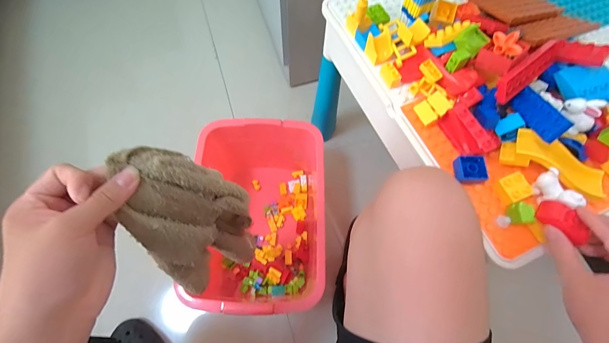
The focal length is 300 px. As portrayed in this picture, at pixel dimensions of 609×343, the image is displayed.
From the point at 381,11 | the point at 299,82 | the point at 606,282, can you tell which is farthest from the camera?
the point at 299,82

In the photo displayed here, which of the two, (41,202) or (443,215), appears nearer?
(41,202)

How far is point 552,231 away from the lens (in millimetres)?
323

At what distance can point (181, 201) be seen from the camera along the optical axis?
0.891 feet

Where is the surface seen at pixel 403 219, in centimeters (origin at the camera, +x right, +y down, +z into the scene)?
(10.3, 5.0, 30.9)

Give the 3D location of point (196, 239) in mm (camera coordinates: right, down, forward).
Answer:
(-109, 69, 298)

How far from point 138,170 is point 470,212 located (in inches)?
12.86

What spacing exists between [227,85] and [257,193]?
1.284 ft

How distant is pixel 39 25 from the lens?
1001 mm

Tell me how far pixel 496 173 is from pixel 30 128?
1.298 m

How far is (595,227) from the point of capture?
11.91 inches

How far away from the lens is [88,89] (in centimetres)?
111.8

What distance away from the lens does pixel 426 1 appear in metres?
0.430

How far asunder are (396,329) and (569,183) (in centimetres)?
28.3

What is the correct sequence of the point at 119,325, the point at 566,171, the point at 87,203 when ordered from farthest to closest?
1. the point at 119,325
2. the point at 566,171
3. the point at 87,203

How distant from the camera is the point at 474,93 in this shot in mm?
397

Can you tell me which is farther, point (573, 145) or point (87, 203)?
point (573, 145)

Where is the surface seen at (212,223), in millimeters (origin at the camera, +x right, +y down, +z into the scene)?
(-102, 58, 328)

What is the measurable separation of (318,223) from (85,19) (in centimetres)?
116.6

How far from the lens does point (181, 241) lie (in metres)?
0.284

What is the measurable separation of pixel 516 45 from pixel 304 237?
0.572 m

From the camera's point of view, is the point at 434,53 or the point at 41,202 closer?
the point at 41,202

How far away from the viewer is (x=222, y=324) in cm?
72.7
